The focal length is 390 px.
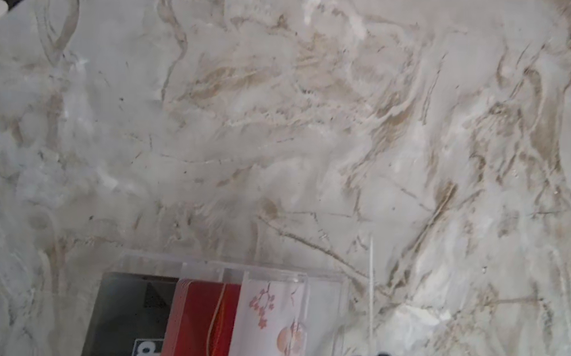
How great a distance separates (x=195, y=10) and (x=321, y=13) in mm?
106

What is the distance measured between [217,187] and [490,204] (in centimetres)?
19.1

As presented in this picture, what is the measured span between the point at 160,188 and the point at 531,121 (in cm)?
26.9

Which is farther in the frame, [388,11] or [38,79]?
[38,79]

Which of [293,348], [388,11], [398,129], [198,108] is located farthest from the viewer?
[198,108]

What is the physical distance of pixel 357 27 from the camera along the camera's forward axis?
0.960 ft

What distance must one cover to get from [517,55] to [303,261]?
205 mm

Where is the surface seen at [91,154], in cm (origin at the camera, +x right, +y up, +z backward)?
(-14.1, 1.8, -33.3)

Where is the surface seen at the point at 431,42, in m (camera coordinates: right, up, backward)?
(0.110, 0.095, -0.272)

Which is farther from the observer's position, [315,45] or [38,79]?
[38,79]

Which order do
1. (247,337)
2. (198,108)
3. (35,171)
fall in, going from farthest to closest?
(35,171) > (198,108) > (247,337)

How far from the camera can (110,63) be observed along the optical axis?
13.73 inches

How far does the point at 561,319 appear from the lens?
20.9 cm

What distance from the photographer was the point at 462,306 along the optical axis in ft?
0.750

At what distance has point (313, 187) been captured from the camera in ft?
0.901

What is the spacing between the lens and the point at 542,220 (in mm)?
223

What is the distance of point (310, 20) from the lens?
0.306m

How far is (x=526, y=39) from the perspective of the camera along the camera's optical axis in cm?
25.1

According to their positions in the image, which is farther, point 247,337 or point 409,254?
point 409,254

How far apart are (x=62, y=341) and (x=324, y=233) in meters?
0.189

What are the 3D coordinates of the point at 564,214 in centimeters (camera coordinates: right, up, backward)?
(18.0, -2.3, -22.0)

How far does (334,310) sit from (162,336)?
0.098 m

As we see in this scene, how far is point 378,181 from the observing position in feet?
0.858
